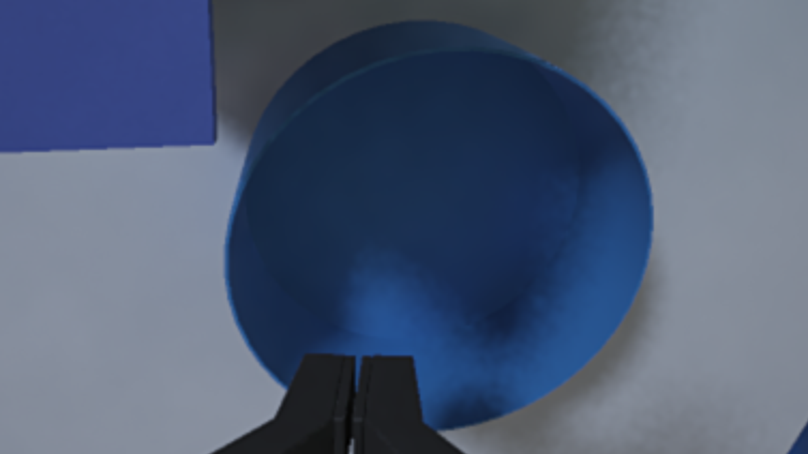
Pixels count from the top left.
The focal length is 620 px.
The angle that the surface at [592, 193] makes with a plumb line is 1 deg.
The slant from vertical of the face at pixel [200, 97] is 74 deg.
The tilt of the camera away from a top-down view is 27 deg.
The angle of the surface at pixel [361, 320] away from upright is 89 deg.
